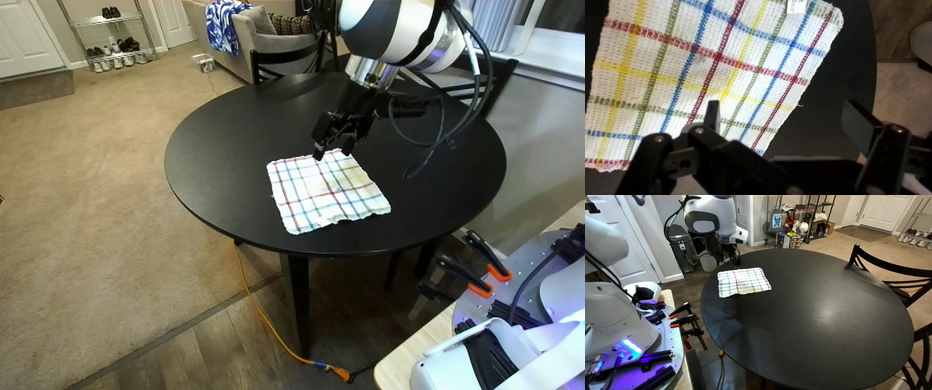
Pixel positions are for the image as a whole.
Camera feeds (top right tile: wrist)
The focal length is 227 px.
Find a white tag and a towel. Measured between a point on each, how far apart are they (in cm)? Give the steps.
White tag: at (797, 0), depth ≈ 25.2 cm
Towel: at (664, 69), depth ≈ 24.2 cm
Gap across the image ≈ 16.4 cm
Depth gap = 25.2 − 24.2 = 1.0 cm
Distance = √(gap across the image² + depth gap²) = √(16.4² + 1.0²) = 16.4 cm
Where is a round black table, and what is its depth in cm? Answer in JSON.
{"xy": [845, 63], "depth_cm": 32.6}
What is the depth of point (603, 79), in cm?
22.7
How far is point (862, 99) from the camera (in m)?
0.379
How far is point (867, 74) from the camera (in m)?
0.352
